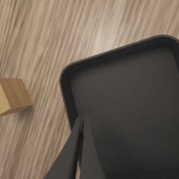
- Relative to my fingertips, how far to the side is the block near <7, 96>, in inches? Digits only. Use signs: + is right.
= -4.7
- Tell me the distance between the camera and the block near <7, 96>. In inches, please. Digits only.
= 8.2
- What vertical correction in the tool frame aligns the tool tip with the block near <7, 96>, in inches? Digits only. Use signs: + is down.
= -0.1
